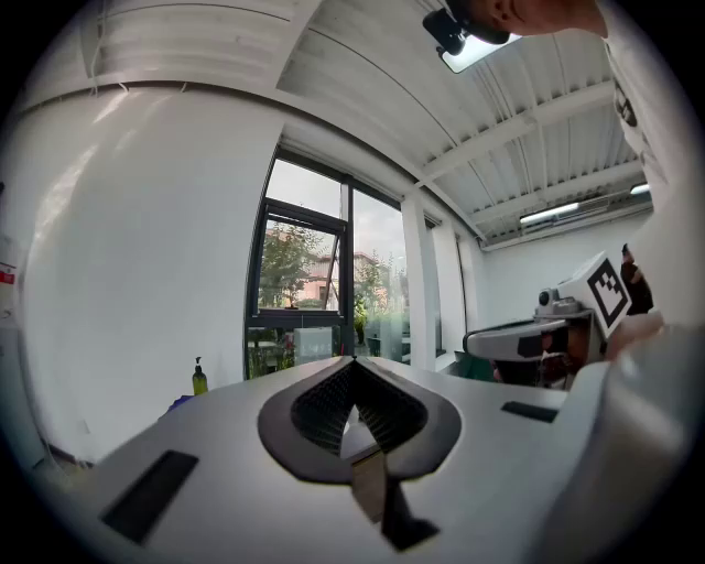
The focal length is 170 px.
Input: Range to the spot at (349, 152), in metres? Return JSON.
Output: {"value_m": 1.357}
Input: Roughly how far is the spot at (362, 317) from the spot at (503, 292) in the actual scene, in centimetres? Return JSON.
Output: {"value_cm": 375.3}
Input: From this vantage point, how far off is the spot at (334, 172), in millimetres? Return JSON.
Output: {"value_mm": 1561}
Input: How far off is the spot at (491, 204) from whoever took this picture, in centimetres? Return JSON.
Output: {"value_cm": 236.1}
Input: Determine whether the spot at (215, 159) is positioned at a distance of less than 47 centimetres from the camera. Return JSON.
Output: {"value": false}
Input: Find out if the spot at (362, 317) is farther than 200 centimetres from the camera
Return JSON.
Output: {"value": false}
